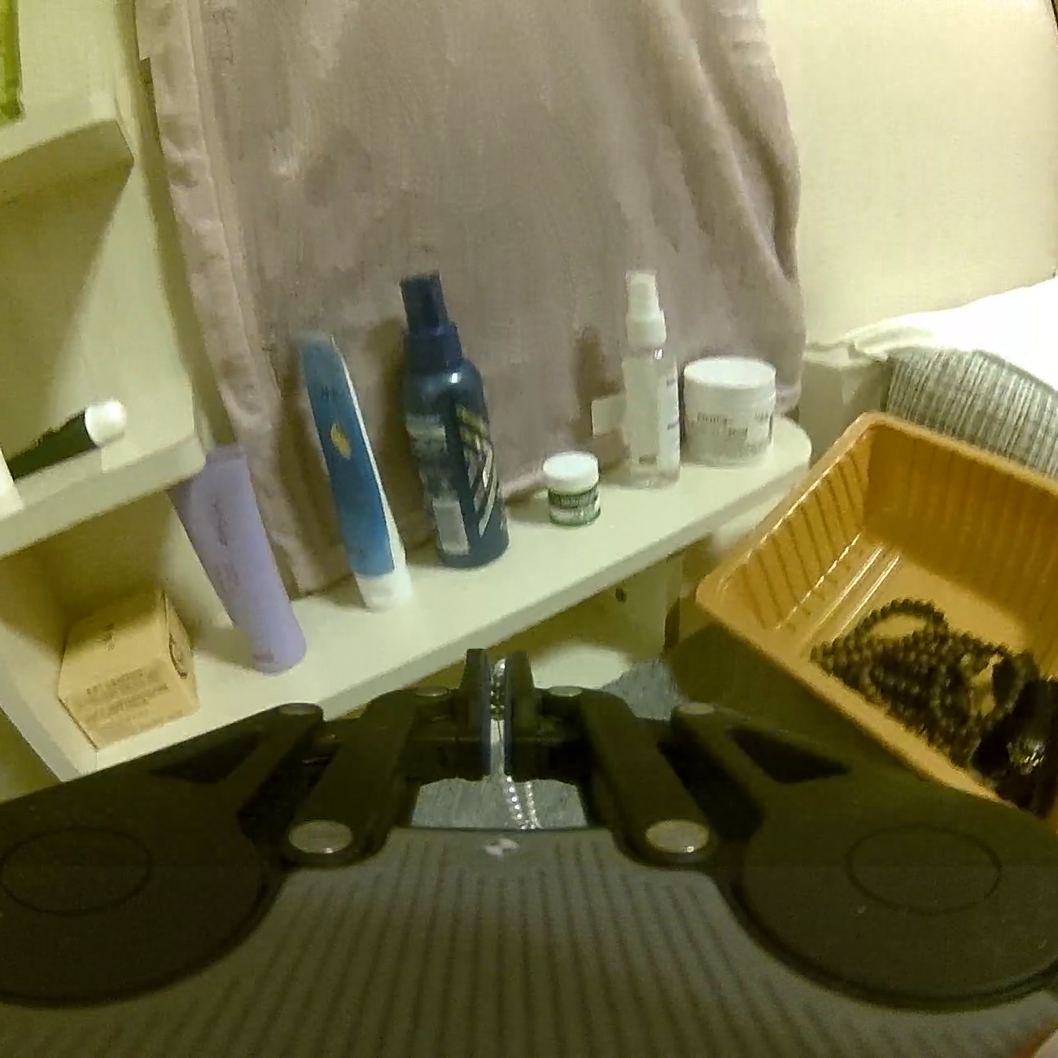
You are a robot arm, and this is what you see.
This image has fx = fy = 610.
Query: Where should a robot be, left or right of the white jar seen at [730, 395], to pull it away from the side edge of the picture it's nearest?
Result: left
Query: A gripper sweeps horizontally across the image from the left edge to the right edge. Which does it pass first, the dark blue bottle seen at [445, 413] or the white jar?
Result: the dark blue bottle
